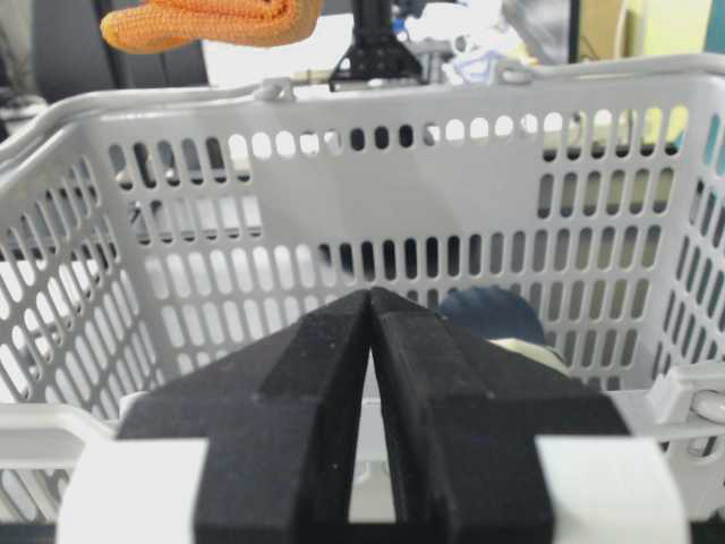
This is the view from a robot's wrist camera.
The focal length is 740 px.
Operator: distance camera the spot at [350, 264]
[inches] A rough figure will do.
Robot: Close to 17 inches.
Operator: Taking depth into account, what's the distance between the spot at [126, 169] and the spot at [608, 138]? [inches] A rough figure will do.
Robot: Around 10 inches, point to point.
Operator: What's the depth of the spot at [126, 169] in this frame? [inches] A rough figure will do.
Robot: Maybe 16 inches.
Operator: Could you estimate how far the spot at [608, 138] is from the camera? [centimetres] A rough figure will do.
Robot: The spot at [608, 138] sits about 39 centimetres away.
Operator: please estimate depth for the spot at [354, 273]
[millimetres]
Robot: The spot at [354, 273] sits about 439 millimetres away.
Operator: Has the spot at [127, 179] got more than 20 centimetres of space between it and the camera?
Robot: Yes.
